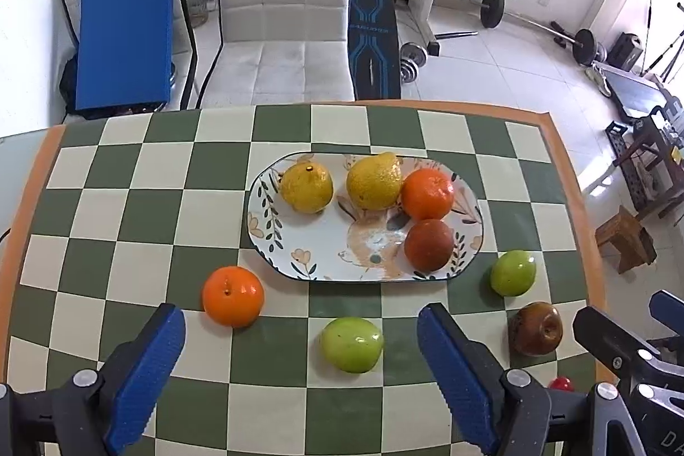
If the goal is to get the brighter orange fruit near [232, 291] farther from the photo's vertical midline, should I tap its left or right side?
right

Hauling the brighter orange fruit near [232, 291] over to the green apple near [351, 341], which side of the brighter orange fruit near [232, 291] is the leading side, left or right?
right

